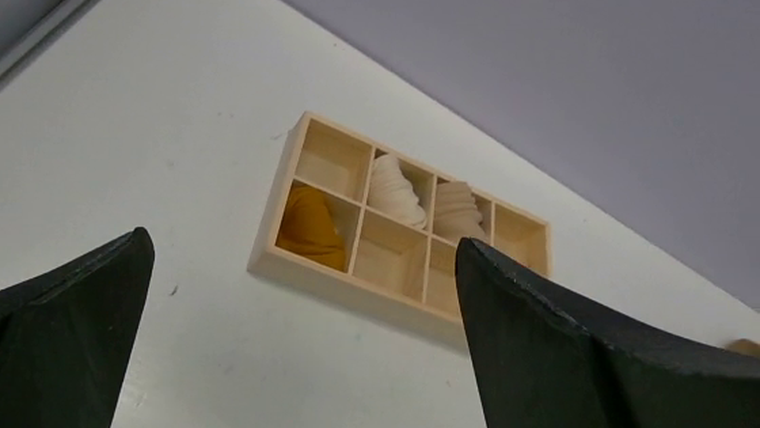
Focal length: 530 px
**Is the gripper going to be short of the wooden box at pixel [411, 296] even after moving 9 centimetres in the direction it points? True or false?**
True

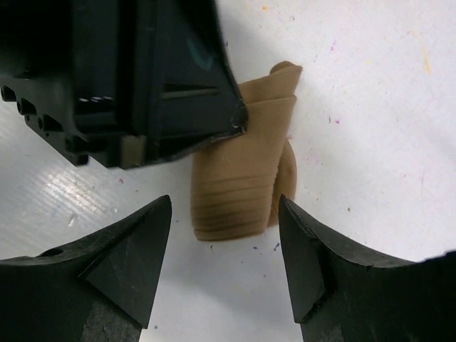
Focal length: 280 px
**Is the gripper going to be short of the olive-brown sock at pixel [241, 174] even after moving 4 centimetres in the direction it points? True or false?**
False

